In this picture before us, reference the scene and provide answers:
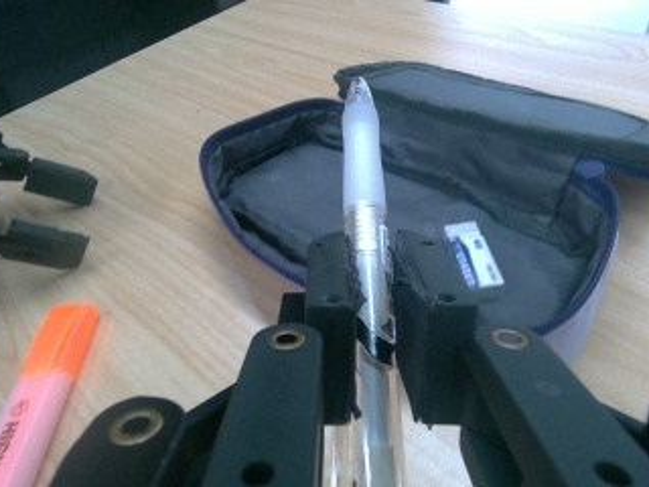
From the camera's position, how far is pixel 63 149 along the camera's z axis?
37.5 centimetres

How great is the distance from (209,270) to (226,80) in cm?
24.1

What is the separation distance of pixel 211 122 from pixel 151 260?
15.1cm

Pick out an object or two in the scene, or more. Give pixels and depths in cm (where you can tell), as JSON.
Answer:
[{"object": "small white label", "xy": [473, 256], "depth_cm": 21.0}, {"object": "clear pen", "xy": [366, 183]}]

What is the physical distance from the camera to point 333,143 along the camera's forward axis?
0.989 feet

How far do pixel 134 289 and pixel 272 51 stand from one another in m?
0.30

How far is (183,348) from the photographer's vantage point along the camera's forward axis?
0.724 ft

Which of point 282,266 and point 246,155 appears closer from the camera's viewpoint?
point 282,266

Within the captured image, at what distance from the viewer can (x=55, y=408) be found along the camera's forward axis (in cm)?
20.0

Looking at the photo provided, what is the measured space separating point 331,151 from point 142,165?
149 mm

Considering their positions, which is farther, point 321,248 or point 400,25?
point 400,25

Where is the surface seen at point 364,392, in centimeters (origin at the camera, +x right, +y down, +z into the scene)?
(0.8, 2.8, 8.3)

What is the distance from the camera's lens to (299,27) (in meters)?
0.49

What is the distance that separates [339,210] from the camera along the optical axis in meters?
0.26

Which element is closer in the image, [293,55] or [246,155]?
[246,155]

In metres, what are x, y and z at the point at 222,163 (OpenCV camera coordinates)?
(-0.063, -0.049, 0.272)

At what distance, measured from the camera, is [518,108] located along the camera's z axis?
0.854ft

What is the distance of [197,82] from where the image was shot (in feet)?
1.40
